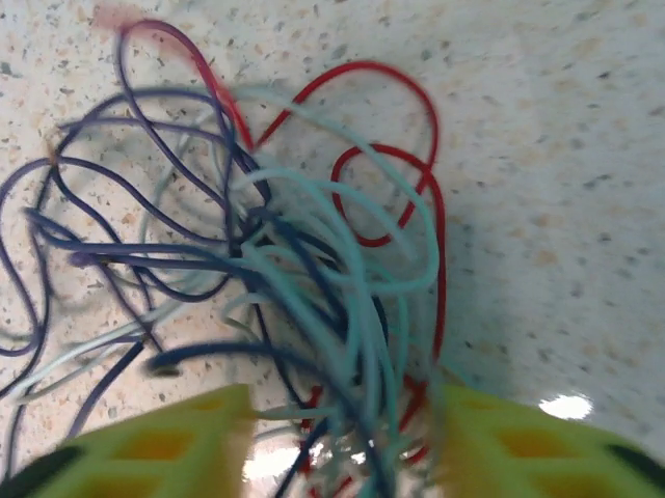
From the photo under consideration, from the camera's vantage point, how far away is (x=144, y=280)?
11.4cm

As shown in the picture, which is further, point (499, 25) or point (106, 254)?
point (106, 254)

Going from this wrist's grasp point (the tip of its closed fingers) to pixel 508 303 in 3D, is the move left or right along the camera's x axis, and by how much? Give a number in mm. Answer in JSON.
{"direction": "right", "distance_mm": 40}

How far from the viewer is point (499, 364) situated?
98 millimetres

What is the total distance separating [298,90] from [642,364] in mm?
104

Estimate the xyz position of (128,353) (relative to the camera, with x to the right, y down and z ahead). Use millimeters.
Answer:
(-60, 29, 117)

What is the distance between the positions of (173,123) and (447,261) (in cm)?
8.0

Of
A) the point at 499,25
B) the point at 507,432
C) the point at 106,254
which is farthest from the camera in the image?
the point at 106,254

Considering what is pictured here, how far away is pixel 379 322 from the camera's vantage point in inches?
3.72

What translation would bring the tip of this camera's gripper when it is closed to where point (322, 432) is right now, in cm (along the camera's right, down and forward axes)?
(-0.4, 0.8, 0.3)

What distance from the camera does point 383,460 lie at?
3.50 inches

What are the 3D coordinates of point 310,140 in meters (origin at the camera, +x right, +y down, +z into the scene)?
(-0.006, -0.028, 0.102)

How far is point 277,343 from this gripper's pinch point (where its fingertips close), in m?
0.025

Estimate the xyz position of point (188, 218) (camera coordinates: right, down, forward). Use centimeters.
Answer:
(-3.9, -0.9, 11.0)

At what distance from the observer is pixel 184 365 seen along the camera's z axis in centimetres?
11.4

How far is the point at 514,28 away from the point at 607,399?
88mm

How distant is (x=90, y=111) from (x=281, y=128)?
0.056 metres

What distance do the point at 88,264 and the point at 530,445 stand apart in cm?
11.9

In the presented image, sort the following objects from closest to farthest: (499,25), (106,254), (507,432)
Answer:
(507,432)
(499,25)
(106,254)

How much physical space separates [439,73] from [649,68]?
44 mm

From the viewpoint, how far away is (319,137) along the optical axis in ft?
0.333

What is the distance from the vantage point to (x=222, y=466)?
0.062m

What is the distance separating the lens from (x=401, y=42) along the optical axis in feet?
0.315

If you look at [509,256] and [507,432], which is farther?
[509,256]

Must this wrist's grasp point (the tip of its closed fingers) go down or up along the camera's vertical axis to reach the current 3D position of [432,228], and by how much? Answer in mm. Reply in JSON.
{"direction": "up", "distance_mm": 40}

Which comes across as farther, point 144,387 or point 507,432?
point 144,387

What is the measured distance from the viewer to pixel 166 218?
110mm
